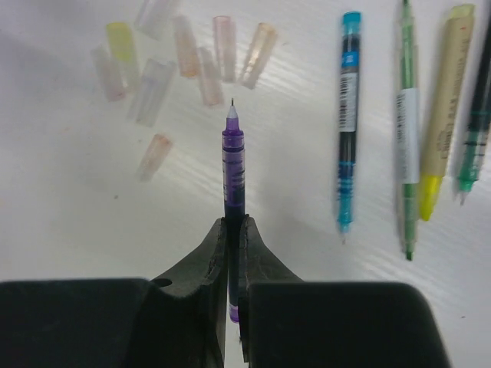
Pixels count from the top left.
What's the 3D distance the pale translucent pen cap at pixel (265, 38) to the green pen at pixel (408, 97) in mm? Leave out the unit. 82
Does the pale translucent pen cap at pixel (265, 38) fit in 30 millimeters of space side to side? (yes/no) Yes.
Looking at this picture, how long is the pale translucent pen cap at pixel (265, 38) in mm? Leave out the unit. 35
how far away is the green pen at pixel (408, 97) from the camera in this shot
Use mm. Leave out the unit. 153
